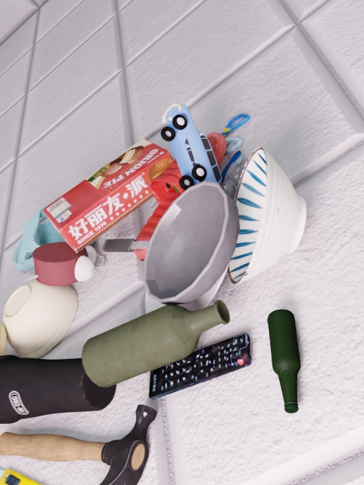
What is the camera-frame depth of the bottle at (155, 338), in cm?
80.0
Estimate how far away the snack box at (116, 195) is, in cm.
110.9
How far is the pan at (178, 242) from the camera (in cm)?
91.5
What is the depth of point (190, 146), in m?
0.929
